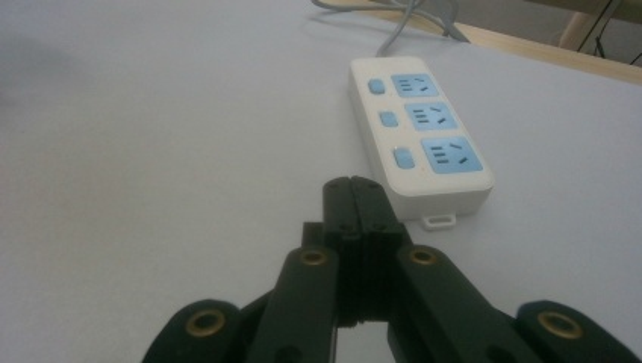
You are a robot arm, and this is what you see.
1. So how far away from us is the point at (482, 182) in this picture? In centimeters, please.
20.9
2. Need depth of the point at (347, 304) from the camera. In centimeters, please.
8.1
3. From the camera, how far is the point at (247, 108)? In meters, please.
0.304
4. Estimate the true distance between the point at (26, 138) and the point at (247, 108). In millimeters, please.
183
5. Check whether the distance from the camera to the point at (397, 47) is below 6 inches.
No
